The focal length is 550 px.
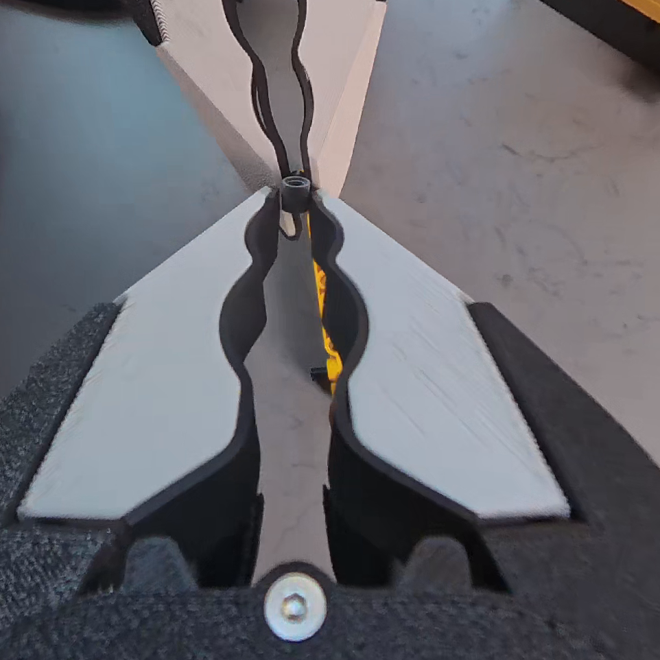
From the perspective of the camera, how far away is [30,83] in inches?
9.76

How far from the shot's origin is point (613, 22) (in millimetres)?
216

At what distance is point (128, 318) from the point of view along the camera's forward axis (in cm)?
9.1

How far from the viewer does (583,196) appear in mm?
222

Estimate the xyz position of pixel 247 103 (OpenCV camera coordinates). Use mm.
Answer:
(-23, -63, 140)

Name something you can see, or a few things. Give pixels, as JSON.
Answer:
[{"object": "beam", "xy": [320, 310]}]

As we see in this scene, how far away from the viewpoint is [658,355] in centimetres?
21.4

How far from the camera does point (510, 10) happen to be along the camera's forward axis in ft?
0.764

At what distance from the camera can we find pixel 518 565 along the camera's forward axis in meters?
0.064

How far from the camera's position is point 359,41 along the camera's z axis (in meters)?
0.136

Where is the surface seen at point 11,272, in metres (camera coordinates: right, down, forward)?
(-0.143, -0.029, 0.237)
